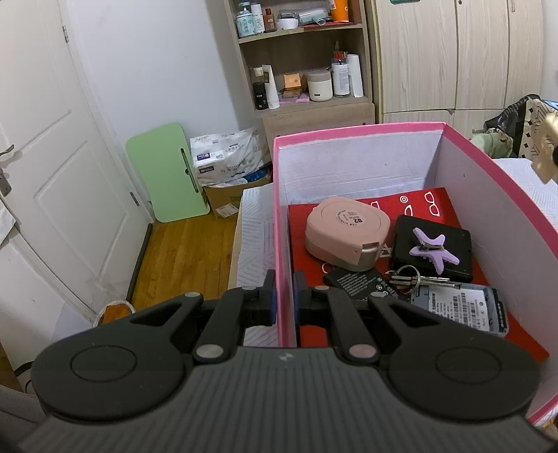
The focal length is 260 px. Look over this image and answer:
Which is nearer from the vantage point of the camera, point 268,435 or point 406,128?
point 268,435

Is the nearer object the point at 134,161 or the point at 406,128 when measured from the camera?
the point at 406,128

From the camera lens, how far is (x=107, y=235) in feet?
3.646

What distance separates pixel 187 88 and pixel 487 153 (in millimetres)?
1528

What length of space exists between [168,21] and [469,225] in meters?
1.405

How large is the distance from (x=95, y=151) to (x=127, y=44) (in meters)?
0.593

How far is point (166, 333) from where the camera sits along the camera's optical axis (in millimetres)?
64

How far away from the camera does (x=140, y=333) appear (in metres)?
0.062

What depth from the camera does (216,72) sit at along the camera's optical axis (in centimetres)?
113.2

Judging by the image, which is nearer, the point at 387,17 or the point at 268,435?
the point at 268,435

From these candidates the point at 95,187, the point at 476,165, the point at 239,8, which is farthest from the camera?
the point at 95,187

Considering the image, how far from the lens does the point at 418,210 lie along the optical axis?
277 mm

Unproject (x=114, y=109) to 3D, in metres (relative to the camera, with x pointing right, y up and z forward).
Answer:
(-0.953, 0.597, 1.146)

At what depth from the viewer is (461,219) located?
0.252 m

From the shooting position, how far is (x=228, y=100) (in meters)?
1.241

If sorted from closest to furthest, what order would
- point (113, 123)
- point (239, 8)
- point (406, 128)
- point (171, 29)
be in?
point (406, 128) → point (239, 8) → point (171, 29) → point (113, 123)

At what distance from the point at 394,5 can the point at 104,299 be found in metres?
1.738

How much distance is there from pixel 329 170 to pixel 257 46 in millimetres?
1039

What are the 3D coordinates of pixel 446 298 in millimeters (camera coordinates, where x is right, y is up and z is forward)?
(142, -73, 188)

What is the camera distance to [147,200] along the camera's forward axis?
1506mm

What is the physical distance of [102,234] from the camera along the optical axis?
41.96 inches

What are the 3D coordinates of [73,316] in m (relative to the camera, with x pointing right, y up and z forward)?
(-0.861, -0.415, 0.741)

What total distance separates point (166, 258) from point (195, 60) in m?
1.065
